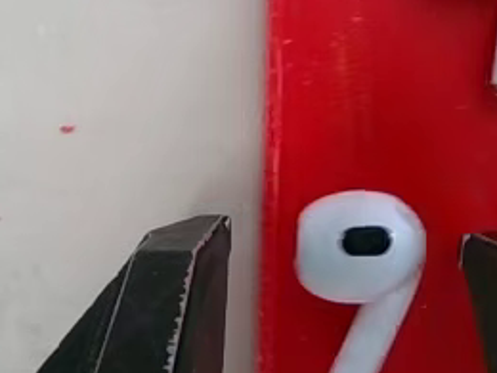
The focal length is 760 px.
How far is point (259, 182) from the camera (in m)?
0.115
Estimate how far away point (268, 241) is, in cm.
10.8
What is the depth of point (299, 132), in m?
0.109
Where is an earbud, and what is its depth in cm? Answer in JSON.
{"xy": [362, 241], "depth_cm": 9.9}
